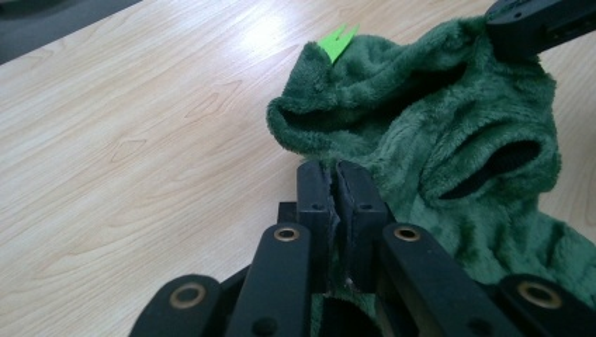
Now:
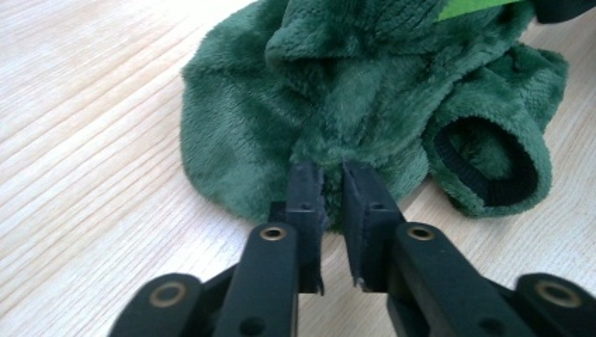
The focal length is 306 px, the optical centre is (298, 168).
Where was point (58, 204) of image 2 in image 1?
out of view
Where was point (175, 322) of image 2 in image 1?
on the gripper
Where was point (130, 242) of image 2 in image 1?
out of view
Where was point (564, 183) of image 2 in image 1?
out of view
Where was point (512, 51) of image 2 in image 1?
moved
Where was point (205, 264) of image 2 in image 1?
out of view
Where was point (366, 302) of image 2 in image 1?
out of view
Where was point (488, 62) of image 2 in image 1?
moved
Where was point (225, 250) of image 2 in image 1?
out of view
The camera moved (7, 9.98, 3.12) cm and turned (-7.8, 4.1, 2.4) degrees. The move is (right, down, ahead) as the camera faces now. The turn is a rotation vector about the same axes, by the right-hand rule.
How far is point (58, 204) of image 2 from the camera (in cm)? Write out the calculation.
Match in image 1: out of view, so can't triangulate
Estimated depth ~ 14.1 cm
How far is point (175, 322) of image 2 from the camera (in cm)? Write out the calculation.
Match in image 1: it moves with the camera, so can't triangulate
Estimated depth ~ 5.0 cm
